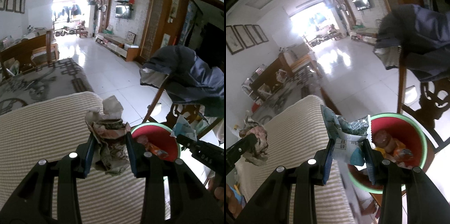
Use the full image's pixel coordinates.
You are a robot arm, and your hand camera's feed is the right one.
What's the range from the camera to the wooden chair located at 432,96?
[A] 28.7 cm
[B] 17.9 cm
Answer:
A
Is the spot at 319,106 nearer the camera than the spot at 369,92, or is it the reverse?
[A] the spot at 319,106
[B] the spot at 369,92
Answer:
A
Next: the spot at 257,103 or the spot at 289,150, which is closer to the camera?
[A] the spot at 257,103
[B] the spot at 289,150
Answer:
B
